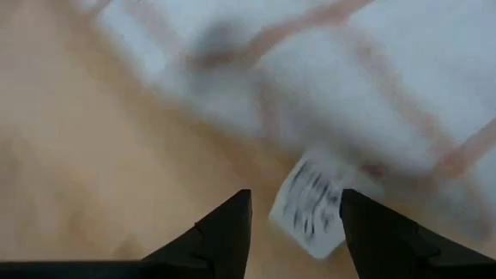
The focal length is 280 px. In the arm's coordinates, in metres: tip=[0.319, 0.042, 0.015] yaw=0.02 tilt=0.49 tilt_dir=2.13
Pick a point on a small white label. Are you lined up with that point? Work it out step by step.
Small white label: pixel (310, 206)
Going straight down, the gripper lands at: (307, 198)
Offset right in the picture ~ 0.002 m
Offset up in the picture ~ -0.004 m
Picture right, in the arm's axes = (cos(yaw), sin(yaw)) = (cos(0.02), sin(0.02)) = (1.000, 0.020)
Picture up, in the arm's axes = (-sin(yaw), cos(yaw)) = (-0.020, 1.000)
Move = offset right * picture right + offset up * picture up = 0.002 * (1.000, 0.020) + (-0.004) * (-0.020, 1.000) = (0.002, -0.004) m
New position = tip + move = (0.319, 0.042) + (0.002, -0.004) = (0.321, 0.038) m
Distance to move = sqrt(0.002**2 + (-0.004)**2) = 0.004 m
Lined up (within 0.02 m)? 0.004 < 0.02, so yes
